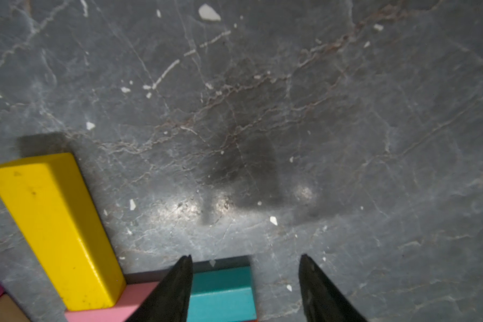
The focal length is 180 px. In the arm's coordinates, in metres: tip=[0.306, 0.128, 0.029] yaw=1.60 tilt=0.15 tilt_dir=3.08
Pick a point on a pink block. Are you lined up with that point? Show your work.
Pink block: at (136, 292)
Where the gripper would land: (250, 235)
Offset right in the picture ≈ -0.075 m
Offset up in the picture ≈ -0.038 m
Picture right, in the arm's axes = (cos(yaw), sin(yaw)) = (cos(1.60), sin(1.60)) = (-0.029, 1.000)
Picture up, in the arm's axes = (-sin(yaw), cos(yaw)) = (-1.000, -0.029)
Move = offset right · picture right + offset up · picture up = -0.075 · (-0.029, 1.000) + (-0.038) · (-1.000, -0.029) = (0.040, -0.074) m
New position = tip + move = (0.306, 0.128) + (0.040, -0.074) = (0.346, 0.054) m
Distance to move = √(0.040² + (-0.074)²) = 0.084 m
Lined up (within 0.02 m)? 0.084 ≥ 0.02, so no
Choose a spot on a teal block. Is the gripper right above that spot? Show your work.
Teal block: at (222, 296)
Where the gripper would land: (250, 235)
Offset right in the picture ≈ -0.017 m
Offset up in the picture ≈ -0.036 m
Picture right, in the arm's axes = (cos(yaw), sin(yaw)) = (cos(1.60), sin(1.60)) = (-0.029, 1.000)
Picture up, in the arm's axes = (-sin(yaw), cos(yaw)) = (-1.000, -0.029)
Move = offset right · picture right + offset up · picture up = -0.017 · (-0.029, 1.000) + (-0.036) · (-1.000, -0.029) = (0.036, -0.016) m
New position = tip + move = (0.306, 0.128) + (0.036, -0.016) = (0.342, 0.112) m
Distance to move = √(0.036² + (-0.016)²) = 0.039 m
Lined up (within 0.02 m)? 0.039 ≥ 0.02, so no
